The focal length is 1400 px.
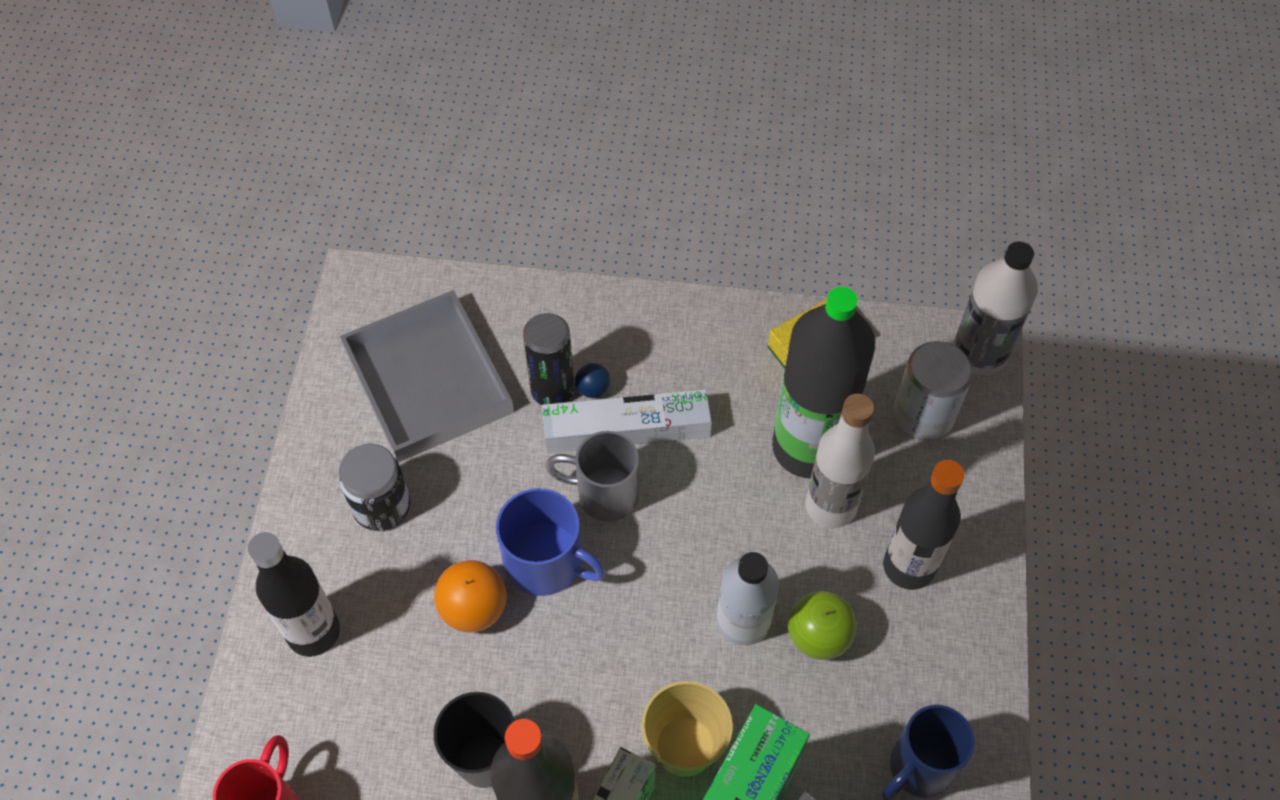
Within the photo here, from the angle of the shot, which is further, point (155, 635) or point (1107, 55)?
point (1107, 55)

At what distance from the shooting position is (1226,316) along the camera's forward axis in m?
2.805

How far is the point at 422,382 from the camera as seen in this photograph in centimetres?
169.0

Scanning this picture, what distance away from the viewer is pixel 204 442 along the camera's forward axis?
104.90 inches

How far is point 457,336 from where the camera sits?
1.722 metres

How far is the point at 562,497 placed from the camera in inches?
59.76

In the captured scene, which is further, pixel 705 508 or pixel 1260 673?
pixel 1260 673

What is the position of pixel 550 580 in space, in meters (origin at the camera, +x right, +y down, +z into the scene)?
(-0.097, 0.196, 1.523)

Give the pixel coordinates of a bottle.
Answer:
(842, 466)

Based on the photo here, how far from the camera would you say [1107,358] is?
2756mm

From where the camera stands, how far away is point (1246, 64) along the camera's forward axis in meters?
3.135

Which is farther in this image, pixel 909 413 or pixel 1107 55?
pixel 1107 55

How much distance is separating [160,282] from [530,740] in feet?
6.434

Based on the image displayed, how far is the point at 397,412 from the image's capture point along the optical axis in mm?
1669

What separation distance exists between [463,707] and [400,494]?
0.873ft

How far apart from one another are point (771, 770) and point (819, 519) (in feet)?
1.259

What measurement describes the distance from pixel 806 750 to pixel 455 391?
0.588 metres

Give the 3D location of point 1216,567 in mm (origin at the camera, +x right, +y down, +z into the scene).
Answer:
(1045, 304, 2539)
